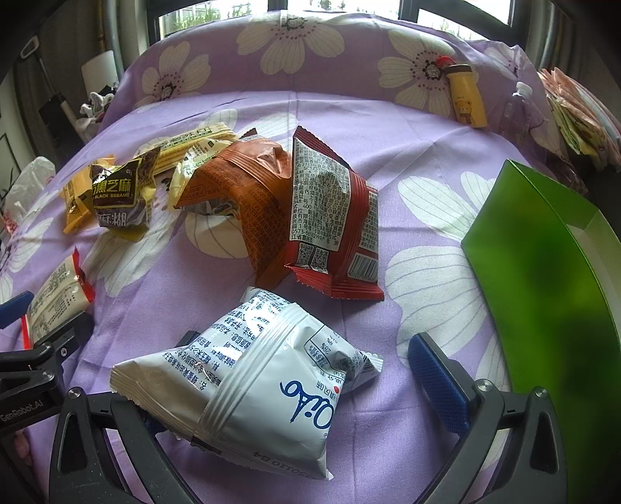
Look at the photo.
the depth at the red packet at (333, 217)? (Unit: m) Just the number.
0.103
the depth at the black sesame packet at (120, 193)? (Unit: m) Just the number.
0.115
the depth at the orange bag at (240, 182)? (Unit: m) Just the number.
0.105
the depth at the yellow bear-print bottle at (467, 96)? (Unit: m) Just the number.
0.302
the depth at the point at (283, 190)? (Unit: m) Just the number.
0.109
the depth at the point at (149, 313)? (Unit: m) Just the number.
0.109
